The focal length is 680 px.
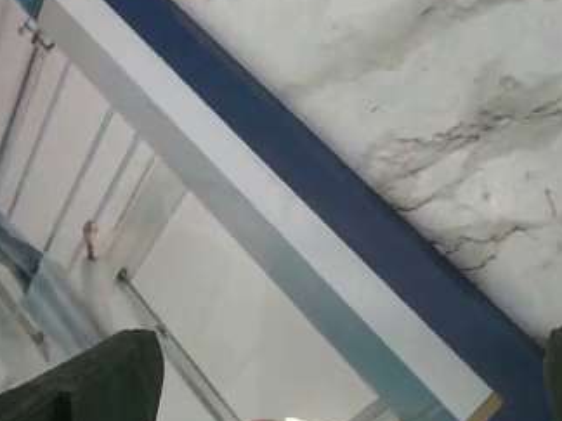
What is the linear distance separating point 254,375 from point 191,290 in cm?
5.6

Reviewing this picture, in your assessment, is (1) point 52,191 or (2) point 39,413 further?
(1) point 52,191

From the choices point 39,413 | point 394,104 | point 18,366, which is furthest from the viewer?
point 18,366

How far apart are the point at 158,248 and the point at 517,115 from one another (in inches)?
7.76

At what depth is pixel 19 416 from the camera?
0.099 meters

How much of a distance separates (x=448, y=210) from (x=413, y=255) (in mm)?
24

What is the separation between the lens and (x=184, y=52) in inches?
13.89

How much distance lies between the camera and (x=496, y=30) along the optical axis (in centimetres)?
27.1

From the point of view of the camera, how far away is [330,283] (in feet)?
1.010

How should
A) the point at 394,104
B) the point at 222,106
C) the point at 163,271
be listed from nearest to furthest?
1. the point at 394,104
2. the point at 222,106
3. the point at 163,271

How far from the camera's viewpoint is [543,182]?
0.257m

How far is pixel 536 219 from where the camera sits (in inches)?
10.16

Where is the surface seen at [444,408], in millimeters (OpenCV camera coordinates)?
(68, 82, 272)

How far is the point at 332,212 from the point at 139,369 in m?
0.175

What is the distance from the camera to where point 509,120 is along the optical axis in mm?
266

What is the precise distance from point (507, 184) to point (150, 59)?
0.654 feet

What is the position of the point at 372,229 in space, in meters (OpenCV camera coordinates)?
(0.039, 0.008, 0.290)

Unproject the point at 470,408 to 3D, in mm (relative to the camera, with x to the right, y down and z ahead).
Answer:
(77, 80, 264)

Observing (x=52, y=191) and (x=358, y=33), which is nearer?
(x=358, y=33)

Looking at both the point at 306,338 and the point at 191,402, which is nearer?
the point at 306,338

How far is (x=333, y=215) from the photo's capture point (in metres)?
0.303

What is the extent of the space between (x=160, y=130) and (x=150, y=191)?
32 millimetres

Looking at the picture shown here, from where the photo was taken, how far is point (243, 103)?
0.331 m
